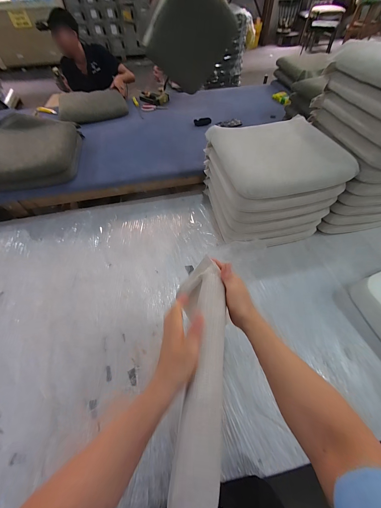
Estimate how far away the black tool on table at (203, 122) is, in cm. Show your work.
Endpoints: (193, 122), (211, 121)
True size ≈ 11.5 cm
Apparent size = sqrt((211 - 193)^2 + (122 - 121)^2) = 18 px
Focal length ≈ 220 px
Depth = focal length * true size / apparent size = 220 * 11.5 / 18 = 140.6 cm
